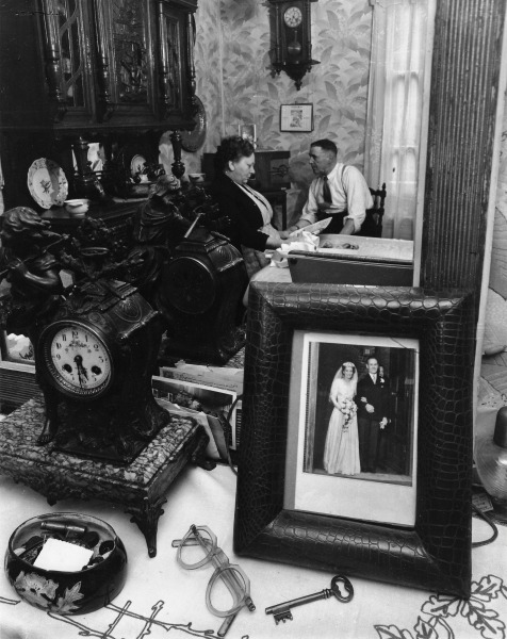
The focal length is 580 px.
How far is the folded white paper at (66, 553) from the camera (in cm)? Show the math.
Edges: (39, 551), (88, 564)
Real size ~ 6.3 cm
Apparent size = sqrt((88 - 39)**2 + (564 - 551)**2) = 51 px
Distance from the camera = focal length * real size / apparent size = 580 * 6.3 / 51 = 71.6 cm
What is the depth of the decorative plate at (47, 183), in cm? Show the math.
Edges: (45, 158), (45, 209)
Real size ~ 20.7 cm
Apparent size = 209 - 158 = 51 px
Distance from the camera = focal length * real size / apparent size = 580 * 20.7 / 51 = 235.4 cm
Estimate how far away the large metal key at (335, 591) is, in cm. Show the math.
Edges: (274, 620), (352, 584)
Real size ~ 10.3 cm
Apparent size = sqrt((352 - 274)**2 + (620 - 584)**2) = 86 px
Distance from the camera = focal length * real size / apparent size = 580 * 10.3 / 86 = 69.5 cm
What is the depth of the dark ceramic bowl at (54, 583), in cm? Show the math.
Edges: (4, 563), (127, 563)
Real size ~ 14.5 cm
Apparent size = 127 - 4 = 123 px
Distance from the camera = focal length * real size / apparent size = 580 * 14.5 / 123 = 68.4 cm
